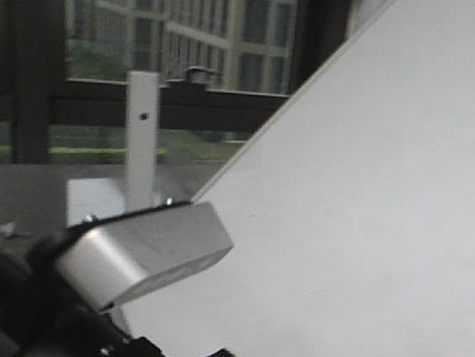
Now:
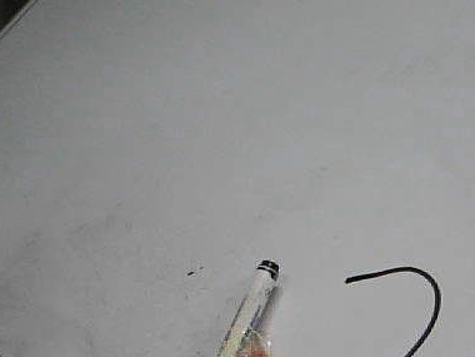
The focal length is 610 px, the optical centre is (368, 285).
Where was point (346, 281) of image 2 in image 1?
out of view
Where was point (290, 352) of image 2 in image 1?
out of view
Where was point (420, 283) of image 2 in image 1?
out of view
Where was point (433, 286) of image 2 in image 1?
out of view
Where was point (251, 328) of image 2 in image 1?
out of view
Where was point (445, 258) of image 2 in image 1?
out of view
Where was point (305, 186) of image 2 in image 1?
out of view
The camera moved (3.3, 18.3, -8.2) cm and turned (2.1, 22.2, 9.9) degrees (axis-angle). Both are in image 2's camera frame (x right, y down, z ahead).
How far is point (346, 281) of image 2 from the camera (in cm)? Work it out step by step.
Match in image 1: out of view, so can't triangulate
Estimated depth: about 41.2 cm
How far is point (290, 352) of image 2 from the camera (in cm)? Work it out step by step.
Match in image 1: out of view, so can't triangulate
Estimated depth: about 40.2 cm
